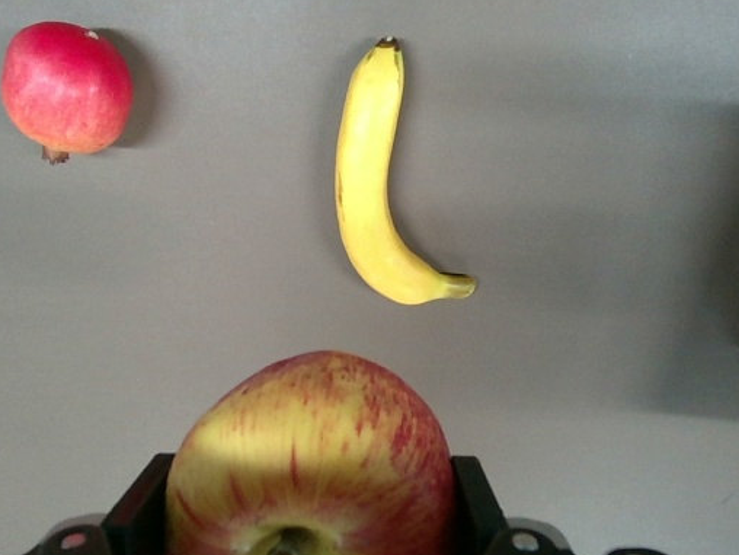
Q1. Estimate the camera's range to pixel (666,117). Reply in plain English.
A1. The z-distance from the camera to pixel (666,117) is 39 centimetres.

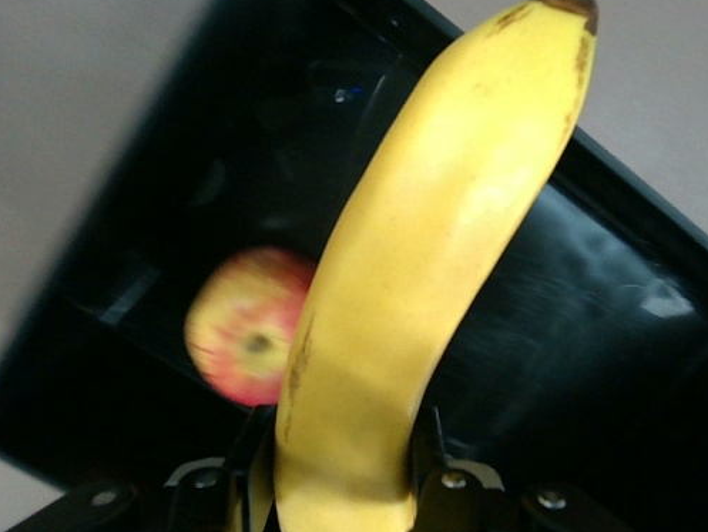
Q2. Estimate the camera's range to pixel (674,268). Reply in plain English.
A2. The z-distance from the camera to pixel (674,268) is 30 centimetres.

